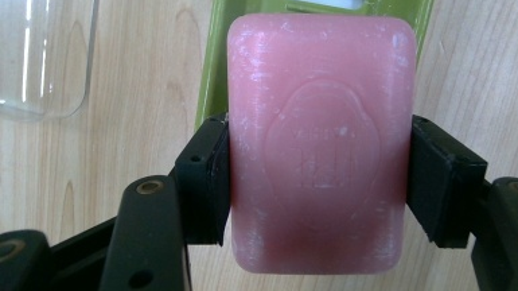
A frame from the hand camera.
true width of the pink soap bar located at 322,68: 4.8 centimetres
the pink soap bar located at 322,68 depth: 7.3 centimetres
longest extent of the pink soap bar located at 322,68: 7.1 centimetres
